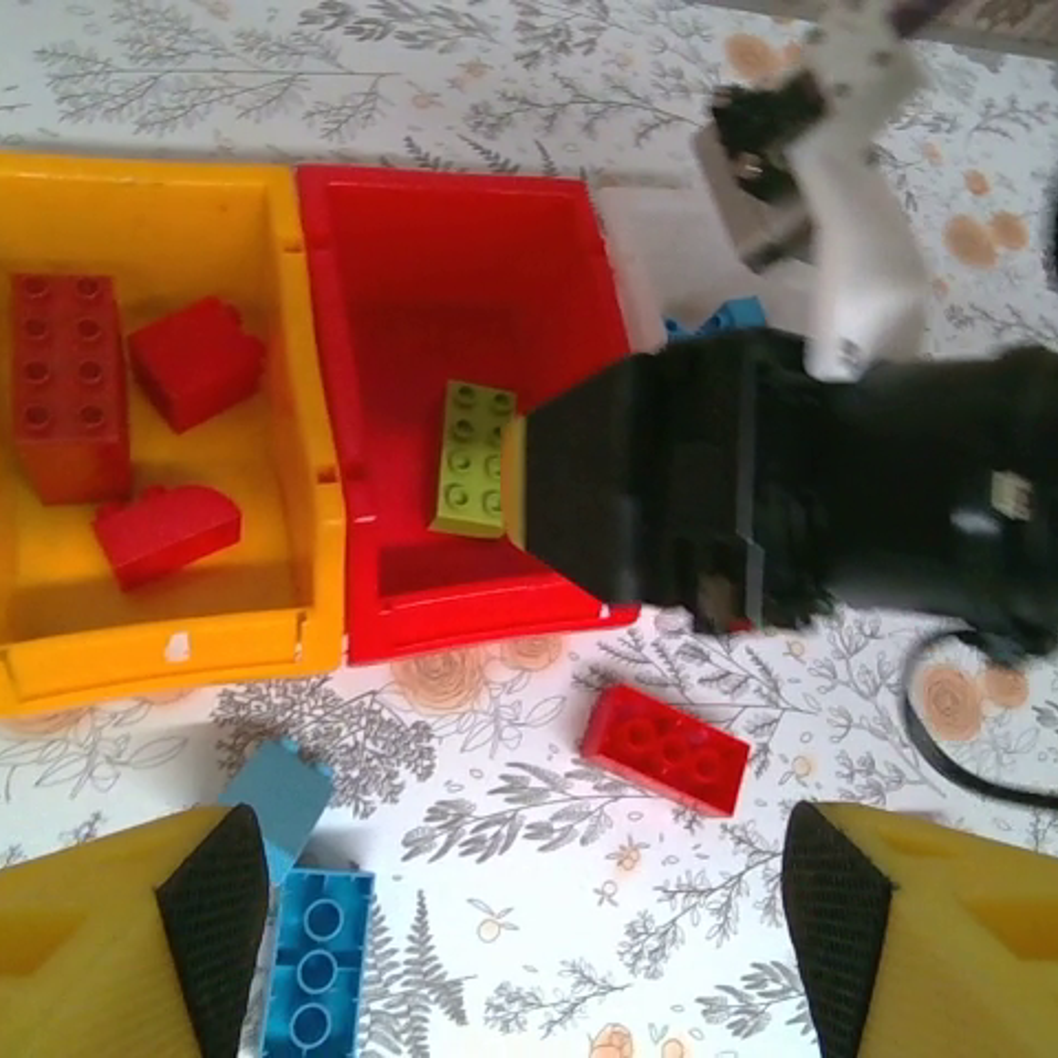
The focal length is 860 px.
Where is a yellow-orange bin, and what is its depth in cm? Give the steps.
Location: (111, 230)
Edges: (128, 162), (128, 693)
Size in the image = 693 − 162 = 531 px
Real size ≈ 18.1 cm
Distance from the camera = focal length × real size ÷ size in the image = 860 × 18.1 ÷ 531 = 29.3 cm
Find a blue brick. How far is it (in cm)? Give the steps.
Location: (287, 792)
Edges: (236, 777), (310, 833)
Size in the image = √((310 − 236)² + (833 − 777)²) = 93 px
Real size ≈ 3.1 cm
Distance from the camera = focal length × real size ÷ size in the image = 860 × 3.1 ÷ 93 = 28.7 cm
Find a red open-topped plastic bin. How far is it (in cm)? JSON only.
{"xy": [448, 276], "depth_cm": 38.4}
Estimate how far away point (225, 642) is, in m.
0.291
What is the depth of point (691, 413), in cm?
19.0
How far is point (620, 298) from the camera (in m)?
0.349
